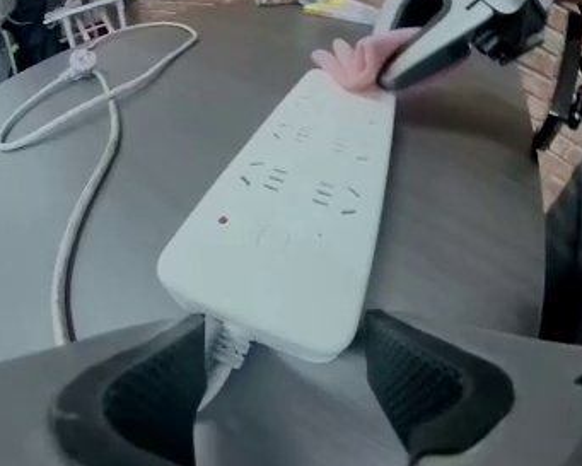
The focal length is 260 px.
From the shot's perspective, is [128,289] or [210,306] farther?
[128,289]

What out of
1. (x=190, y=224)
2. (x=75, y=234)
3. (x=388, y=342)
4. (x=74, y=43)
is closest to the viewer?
(x=388, y=342)

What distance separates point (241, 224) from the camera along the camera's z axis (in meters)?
0.114

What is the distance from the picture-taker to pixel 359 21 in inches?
18.36

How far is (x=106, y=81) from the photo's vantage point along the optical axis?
259 mm

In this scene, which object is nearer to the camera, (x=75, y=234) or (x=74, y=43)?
(x=75, y=234)

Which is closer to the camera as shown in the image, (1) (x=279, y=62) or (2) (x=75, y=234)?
(2) (x=75, y=234)

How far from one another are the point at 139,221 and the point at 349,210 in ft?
0.411

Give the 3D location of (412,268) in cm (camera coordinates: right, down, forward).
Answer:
(6.7, 2.1, 13.7)

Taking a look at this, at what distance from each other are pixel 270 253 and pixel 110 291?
0.093m

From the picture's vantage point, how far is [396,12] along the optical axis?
0.526ft

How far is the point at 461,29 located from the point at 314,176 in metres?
0.154

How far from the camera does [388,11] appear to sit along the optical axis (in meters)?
0.166

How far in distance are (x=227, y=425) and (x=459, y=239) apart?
0.521 ft

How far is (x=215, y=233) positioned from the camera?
0.111 metres

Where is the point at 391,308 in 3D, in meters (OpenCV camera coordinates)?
(0.050, 0.039, 0.125)

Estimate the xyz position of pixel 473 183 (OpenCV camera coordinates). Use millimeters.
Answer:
(142, -34, 174)

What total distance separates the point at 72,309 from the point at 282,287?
11.7 centimetres

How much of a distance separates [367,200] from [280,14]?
0.615 metres

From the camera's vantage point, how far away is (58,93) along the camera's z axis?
245mm

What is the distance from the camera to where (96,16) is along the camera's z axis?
1.036 meters

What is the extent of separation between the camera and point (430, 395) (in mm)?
57

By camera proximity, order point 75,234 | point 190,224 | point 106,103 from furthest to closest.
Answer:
point 106,103, point 75,234, point 190,224
